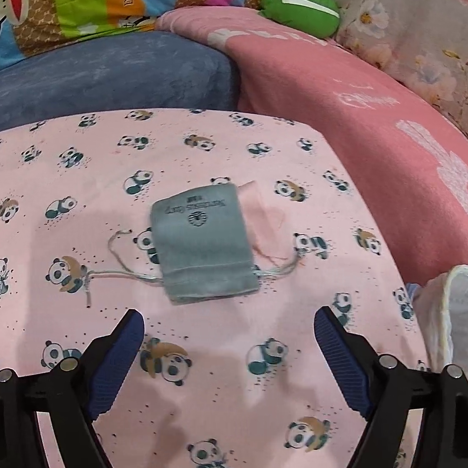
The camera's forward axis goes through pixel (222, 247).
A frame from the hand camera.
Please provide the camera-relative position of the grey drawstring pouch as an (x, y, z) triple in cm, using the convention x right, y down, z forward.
(-2.4, -0.7, 20.0)
